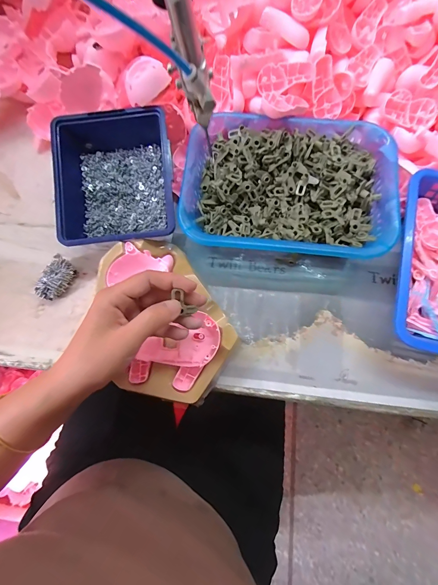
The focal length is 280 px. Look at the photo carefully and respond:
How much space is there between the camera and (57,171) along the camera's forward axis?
0.34 metres

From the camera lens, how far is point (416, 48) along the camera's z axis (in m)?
0.34

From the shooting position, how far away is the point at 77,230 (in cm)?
36.3

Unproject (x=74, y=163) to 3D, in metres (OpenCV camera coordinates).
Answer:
(-0.193, -0.172, 0.373)

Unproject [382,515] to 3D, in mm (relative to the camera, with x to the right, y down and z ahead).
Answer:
(526, 717, 898)

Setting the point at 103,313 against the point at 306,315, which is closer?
the point at 103,313

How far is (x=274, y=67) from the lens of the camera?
1.109ft

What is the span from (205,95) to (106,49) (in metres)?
0.31

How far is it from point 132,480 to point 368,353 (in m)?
0.33

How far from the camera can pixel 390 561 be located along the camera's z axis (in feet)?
2.85

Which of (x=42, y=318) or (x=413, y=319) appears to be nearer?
(x=413, y=319)

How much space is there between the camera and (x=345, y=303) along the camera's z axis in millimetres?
366

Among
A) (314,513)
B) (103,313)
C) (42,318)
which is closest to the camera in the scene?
(103,313)

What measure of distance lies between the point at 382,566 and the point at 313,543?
0.21 metres

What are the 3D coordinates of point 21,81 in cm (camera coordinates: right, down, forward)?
(-28.7, -30.6, 40.5)

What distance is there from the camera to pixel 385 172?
0.34 meters

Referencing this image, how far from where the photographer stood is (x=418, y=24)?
340mm

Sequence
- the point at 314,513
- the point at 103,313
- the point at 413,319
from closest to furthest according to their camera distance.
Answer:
1. the point at 103,313
2. the point at 413,319
3. the point at 314,513

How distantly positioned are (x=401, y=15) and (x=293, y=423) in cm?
99.0

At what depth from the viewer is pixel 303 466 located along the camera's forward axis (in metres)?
0.93

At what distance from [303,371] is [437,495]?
1.00m

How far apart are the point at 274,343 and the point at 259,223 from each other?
0.499 ft

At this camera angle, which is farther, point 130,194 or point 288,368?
point 130,194
